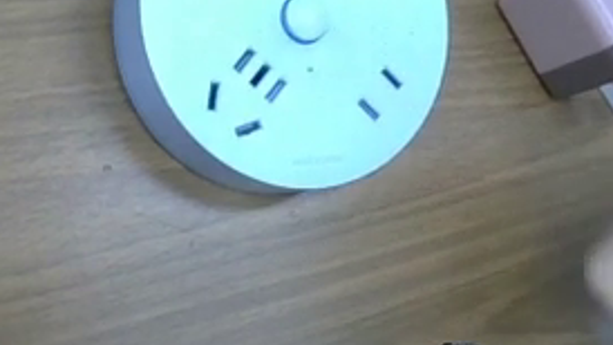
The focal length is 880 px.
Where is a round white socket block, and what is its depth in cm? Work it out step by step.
Location: (280, 3)
Opposite edges: (115, 19), (446, 19)
Size in pixels = 446 - 115 = 331 px
Real size ~ 10.2 cm
Distance from the camera = focal length * real size / size in pixels = 880 * 10.2 / 331 = 27.1 cm
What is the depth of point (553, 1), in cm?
29.6
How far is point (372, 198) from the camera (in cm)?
29.8
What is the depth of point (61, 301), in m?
0.256
